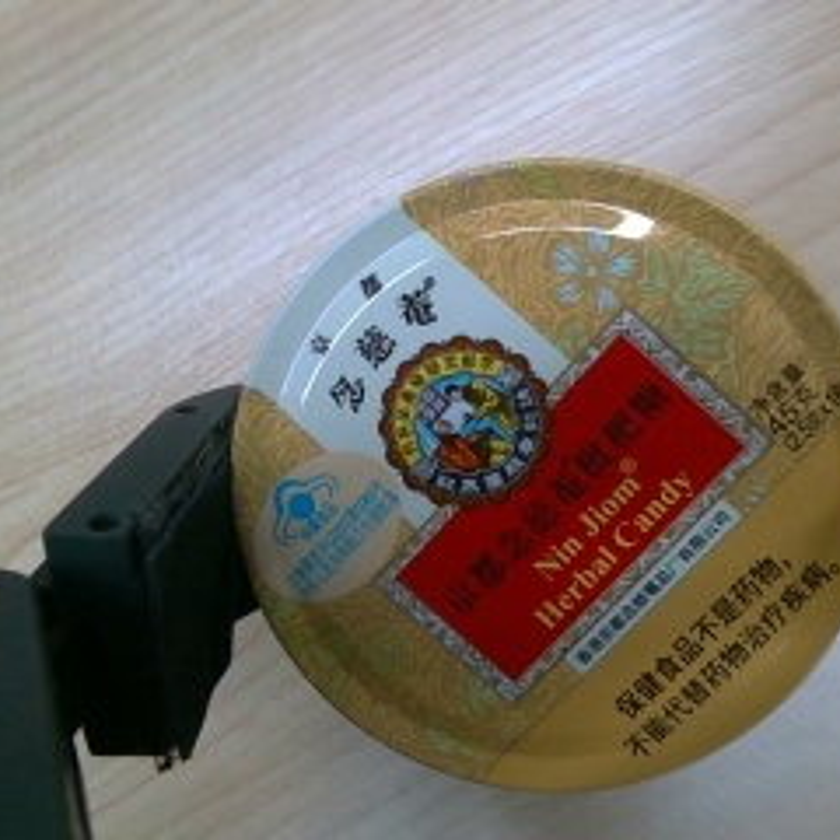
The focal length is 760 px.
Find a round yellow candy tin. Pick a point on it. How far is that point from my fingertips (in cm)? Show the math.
Where the fingertips would meet: pixel (523, 470), depth ~ 11.4 cm
Round yellow candy tin: pixel (558, 463), depth ~ 7.2 cm
Ahead = object depth - fingertip depth = 7.2 - 11.4 = -4.2 cm
Right of the fingertips ~ 0.0 cm
Down from the fingertips ~ -0.3 cm
Total distance = sqrt(ahead**2 + right**2 + down**2) = sqrt((-4.2)**2 + 0.0**2 + (-0.3)**2) = 4.2 cm
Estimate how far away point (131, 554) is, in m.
0.064
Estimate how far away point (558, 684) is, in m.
0.075
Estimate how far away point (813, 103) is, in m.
0.113
